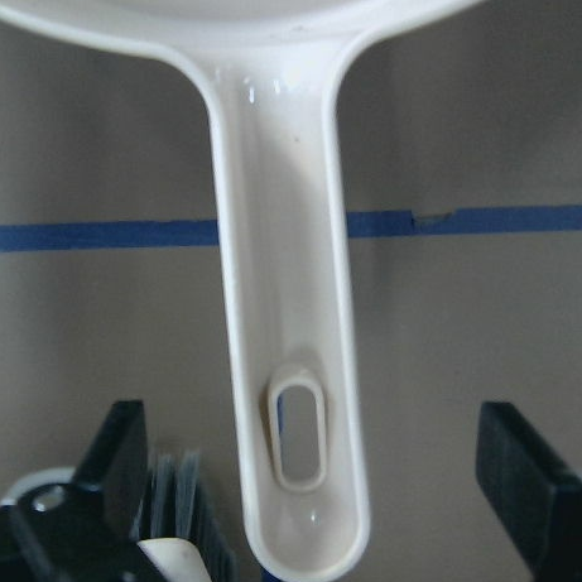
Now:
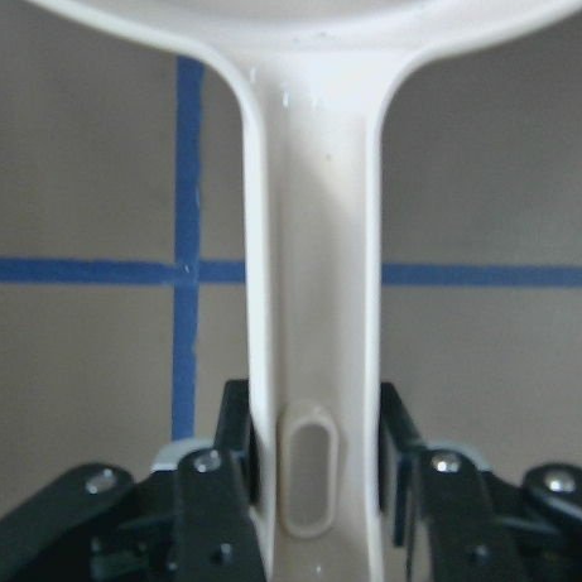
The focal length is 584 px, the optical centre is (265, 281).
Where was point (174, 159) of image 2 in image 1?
hidden
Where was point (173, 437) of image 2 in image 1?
hidden
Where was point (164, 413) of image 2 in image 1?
hidden
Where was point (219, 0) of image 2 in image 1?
out of view
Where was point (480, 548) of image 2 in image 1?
on the gripper
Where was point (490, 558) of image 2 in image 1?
on the gripper
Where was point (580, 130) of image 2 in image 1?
out of view
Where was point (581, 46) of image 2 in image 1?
out of view
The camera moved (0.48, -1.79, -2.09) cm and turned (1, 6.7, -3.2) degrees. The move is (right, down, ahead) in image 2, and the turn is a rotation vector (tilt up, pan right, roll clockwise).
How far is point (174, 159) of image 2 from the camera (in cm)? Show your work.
Match in image 1: hidden, so can't triangulate
Depth ≈ 22.4 cm
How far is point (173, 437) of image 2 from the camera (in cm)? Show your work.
Match in image 1: hidden, so can't triangulate
Depth ≈ 24.9 cm
